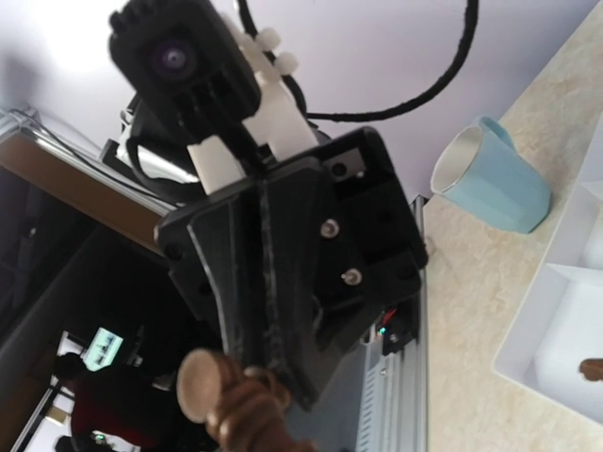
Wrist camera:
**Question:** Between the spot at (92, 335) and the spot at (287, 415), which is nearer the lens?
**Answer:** spot at (287, 415)

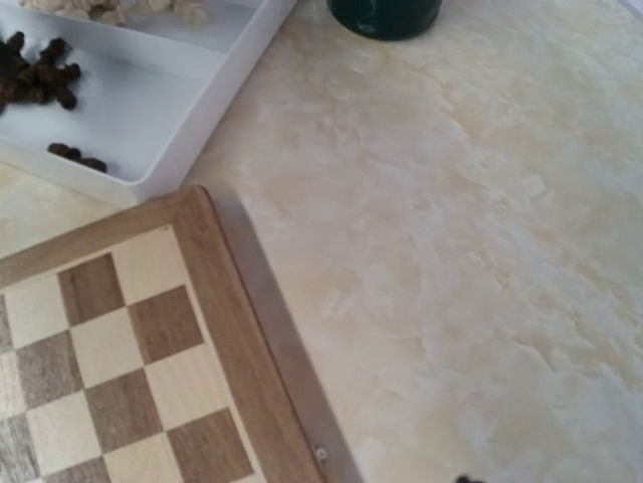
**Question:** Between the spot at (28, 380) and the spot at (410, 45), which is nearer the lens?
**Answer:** spot at (28, 380)

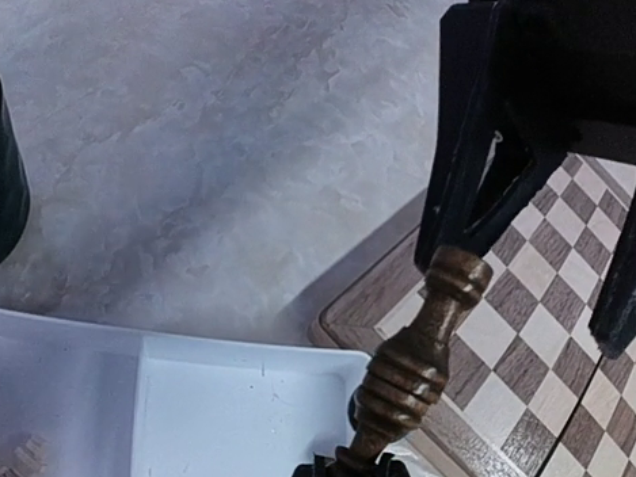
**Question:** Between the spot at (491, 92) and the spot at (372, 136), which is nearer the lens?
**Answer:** spot at (491, 92)

